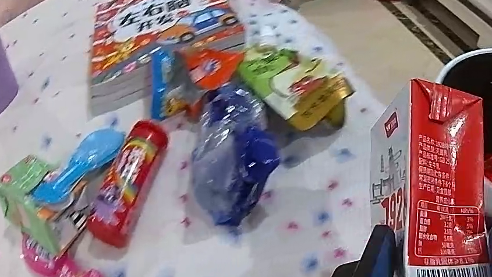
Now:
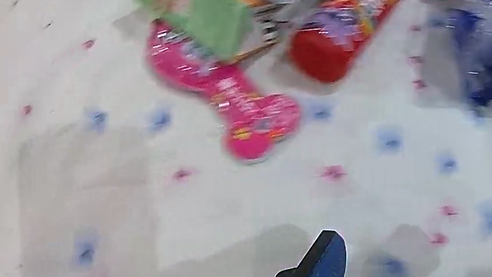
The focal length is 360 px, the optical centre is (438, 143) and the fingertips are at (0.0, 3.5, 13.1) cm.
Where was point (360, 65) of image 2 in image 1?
[142, 221]
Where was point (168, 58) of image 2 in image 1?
[33, 258]
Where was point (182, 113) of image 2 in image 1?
out of view
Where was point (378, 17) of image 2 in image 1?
[138, 180]
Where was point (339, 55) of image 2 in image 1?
[112, 230]
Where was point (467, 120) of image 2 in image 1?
[226, 243]
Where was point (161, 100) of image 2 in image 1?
out of view
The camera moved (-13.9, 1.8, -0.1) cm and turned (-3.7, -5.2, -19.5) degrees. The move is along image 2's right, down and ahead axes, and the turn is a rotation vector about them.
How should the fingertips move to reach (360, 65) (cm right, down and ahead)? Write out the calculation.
In image 1: (142, 221)
Lens distortion: too large to triangulate
Depth ~ 18.9 cm
Right of the camera = (x - centre x) * depth / focal length = (360 - 438) * 18.9 / 360 = -4.1 cm
Down from the camera = (y - centre y) * depth / focal length = (65 - 143) * 18.9 / 360 = -4.1 cm
Offset = (right, down, depth) - fingertips = (-4.1, -4.1, 18.9) - (0.0, 3.5, 13.1) = (-4.1, -7.6, 5.8) cm
Between the fingers? no
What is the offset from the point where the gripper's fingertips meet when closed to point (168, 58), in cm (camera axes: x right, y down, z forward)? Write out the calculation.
In image 1: (33, 258)
Lens distortion: too large to triangulate
Depth ~ 13.4 cm
Right of the camera ~ -13.0 cm
Down from the camera ~ -4.1 cm
Offset = (right, down, depth) - fingertips = (-13.0, -4.1, 13.4) - (0.0, 3.5, 13.1) = (-13.0, -7.6, 0.3) cm
Between the fingers? no
